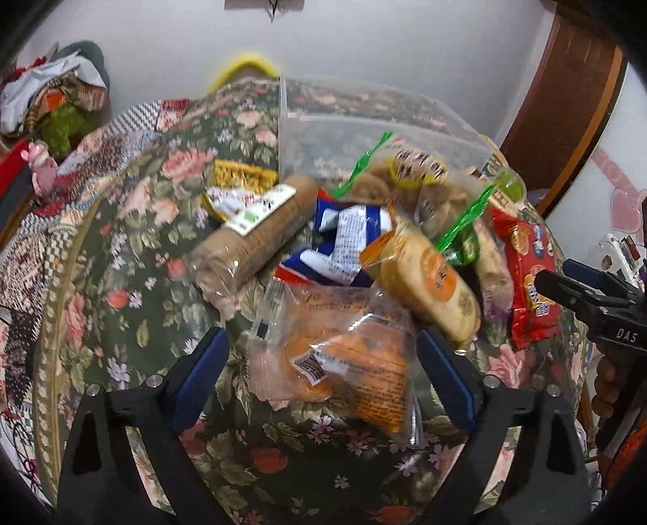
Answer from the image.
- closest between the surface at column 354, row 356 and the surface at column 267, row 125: surface at column 354, row 356
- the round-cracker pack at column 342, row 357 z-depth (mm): 97
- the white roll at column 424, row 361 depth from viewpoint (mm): Not in view.
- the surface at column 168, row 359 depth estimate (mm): 134
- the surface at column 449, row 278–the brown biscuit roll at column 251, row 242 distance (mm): 124
